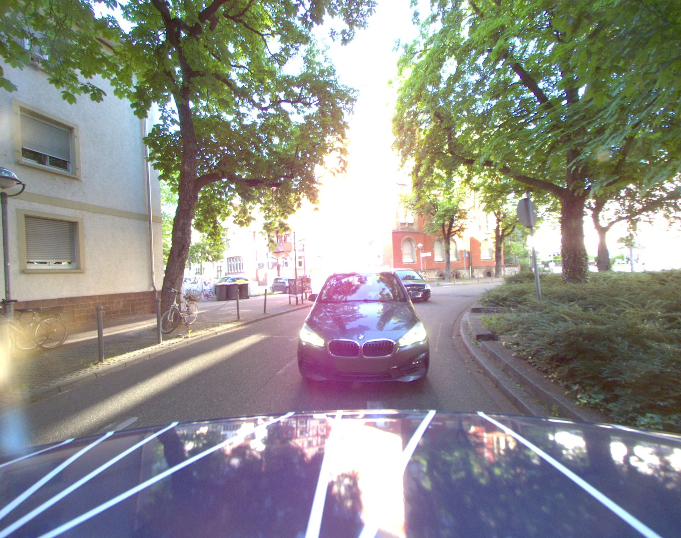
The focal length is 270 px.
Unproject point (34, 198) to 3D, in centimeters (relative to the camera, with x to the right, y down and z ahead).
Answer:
(-875, -200, 790)

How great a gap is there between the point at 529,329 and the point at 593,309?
4.11ft

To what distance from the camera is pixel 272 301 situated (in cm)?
1635

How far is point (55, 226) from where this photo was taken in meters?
8.46

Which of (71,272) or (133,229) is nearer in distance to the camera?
(71,272)

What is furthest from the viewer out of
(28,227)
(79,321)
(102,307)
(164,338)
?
(102,307)

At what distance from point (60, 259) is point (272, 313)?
22.5 feet

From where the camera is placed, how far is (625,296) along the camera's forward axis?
17.3ft

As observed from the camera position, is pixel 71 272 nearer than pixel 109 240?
Yes

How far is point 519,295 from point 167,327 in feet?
33.4

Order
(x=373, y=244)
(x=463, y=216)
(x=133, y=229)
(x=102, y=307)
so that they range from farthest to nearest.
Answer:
(x=373, y=244), (x=463, y=216), (x=133, y=229), (x=102, y=307)

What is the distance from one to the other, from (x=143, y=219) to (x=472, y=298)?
15.3 meters

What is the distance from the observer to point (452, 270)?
100ft

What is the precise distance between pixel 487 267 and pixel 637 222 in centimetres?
1696

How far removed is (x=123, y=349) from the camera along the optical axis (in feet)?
21.3

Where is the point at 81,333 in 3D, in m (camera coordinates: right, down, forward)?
(-7.85, 1.95, 8.30)

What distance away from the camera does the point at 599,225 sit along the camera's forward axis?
15.9m

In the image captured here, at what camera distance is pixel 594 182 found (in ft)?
30.1

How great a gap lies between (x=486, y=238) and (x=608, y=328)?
3213 cm

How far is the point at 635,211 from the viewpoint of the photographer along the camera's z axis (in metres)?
15.6

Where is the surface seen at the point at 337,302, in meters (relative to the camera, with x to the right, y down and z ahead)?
(-0.04, 0.68, 5.44)

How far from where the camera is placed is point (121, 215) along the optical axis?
10127 millimetres
